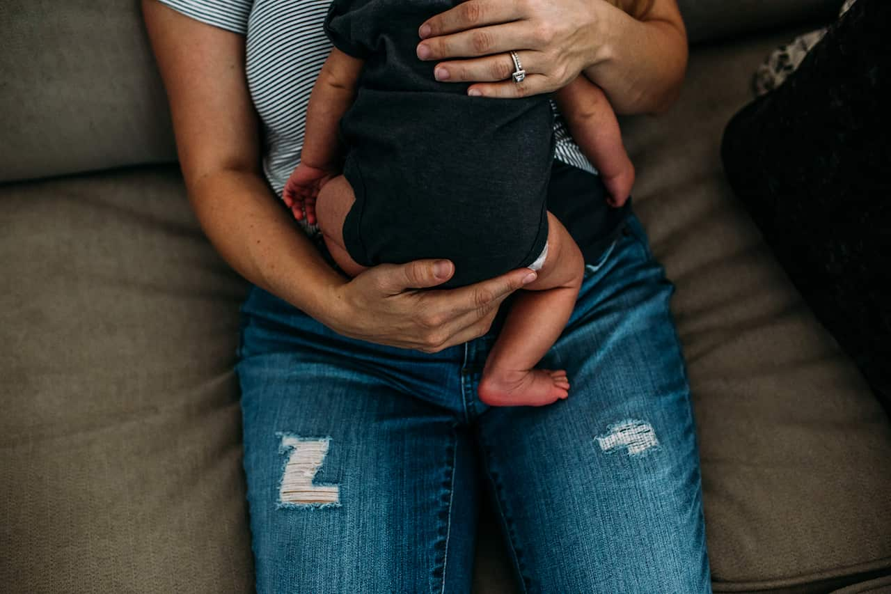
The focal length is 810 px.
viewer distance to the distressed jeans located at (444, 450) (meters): 0.705
